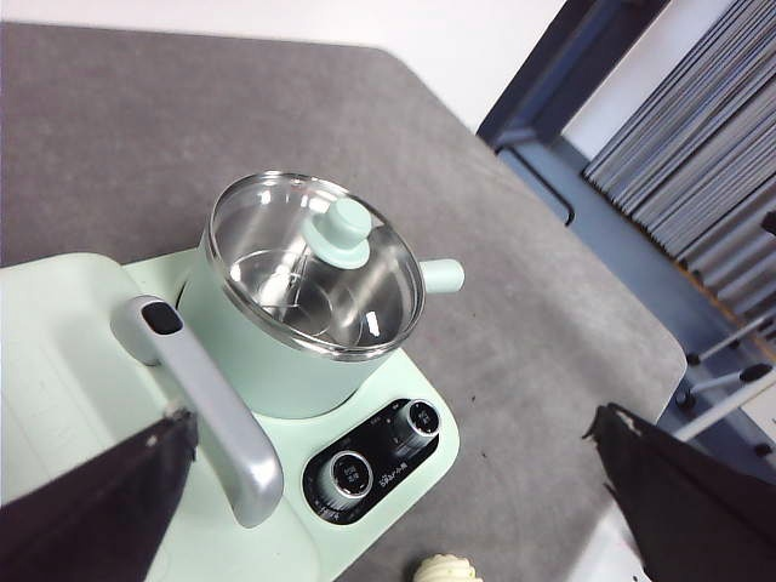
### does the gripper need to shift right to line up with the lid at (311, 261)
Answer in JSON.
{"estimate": false}

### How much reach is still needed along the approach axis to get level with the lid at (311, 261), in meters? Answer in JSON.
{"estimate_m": 0.262}

